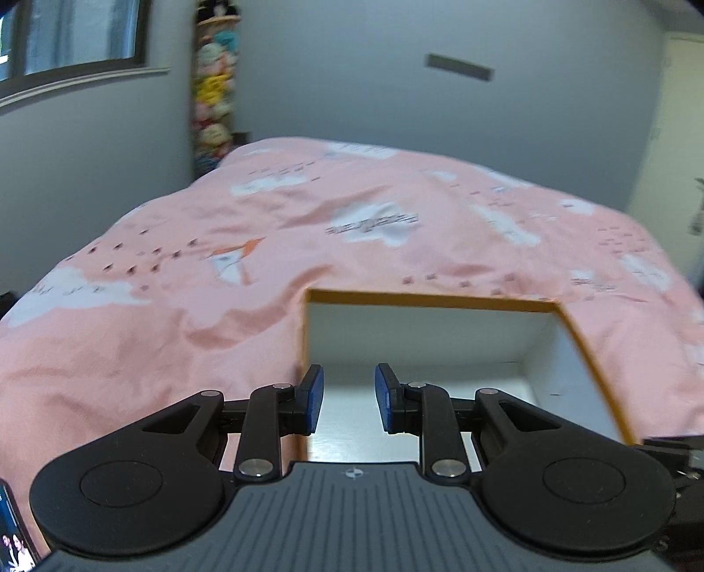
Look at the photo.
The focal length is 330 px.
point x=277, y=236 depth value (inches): 22.2
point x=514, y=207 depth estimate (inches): 34.2
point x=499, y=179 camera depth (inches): 43.4
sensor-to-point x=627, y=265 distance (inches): 28.7
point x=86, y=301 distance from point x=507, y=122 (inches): 89.1
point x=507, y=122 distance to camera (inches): 68.8
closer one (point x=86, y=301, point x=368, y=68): point x=86, y=301
